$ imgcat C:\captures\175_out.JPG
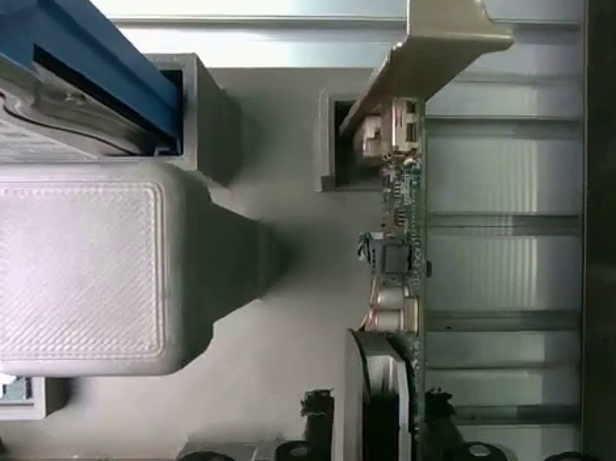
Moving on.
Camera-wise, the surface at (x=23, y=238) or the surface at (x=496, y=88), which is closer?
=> I'd say the surface at (x=23, y=238).
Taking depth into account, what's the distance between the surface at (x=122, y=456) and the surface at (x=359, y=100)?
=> ~17.0 centimetres
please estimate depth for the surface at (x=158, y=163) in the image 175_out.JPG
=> It's roughly 7.1 centimetres from the lens.
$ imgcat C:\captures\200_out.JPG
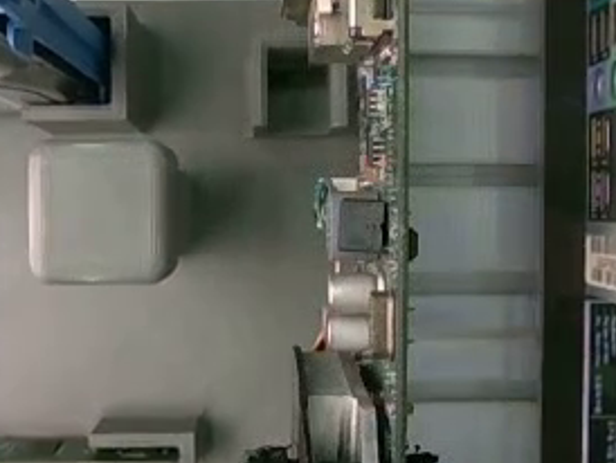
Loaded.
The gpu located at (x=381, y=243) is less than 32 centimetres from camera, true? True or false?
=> True.
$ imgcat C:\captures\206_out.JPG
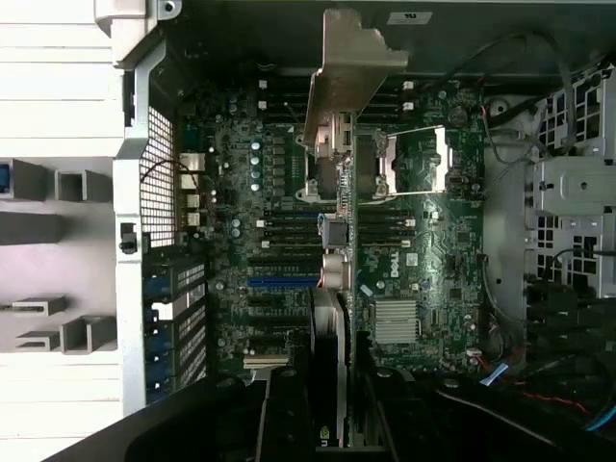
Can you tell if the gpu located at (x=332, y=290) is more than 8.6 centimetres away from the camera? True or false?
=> True.
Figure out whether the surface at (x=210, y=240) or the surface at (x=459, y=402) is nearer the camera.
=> Going with the surface at (x=459, y=402).
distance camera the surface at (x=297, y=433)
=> It's 7.7 centimetres away.
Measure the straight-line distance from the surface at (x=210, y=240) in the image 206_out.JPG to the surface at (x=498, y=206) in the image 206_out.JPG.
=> Just about 30.4 centimetres.
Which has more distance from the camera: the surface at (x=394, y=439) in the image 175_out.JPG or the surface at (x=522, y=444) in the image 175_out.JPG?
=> The more distant is the surface at (x=522, y=444) in the image 175_out.JPG.
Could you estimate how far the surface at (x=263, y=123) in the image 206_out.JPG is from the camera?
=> Depth: 38.2 centimetres.
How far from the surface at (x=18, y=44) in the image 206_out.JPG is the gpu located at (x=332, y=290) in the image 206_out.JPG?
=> Best guess: 46.1 centimetres.
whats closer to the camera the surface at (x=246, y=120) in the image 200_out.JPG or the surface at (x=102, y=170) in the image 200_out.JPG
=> The surface at (x=102, y=170) in the image 200_out.JPG, it seems.
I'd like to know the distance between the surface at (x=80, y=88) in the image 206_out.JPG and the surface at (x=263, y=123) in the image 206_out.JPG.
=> The distance is about 20.3 centimetres.
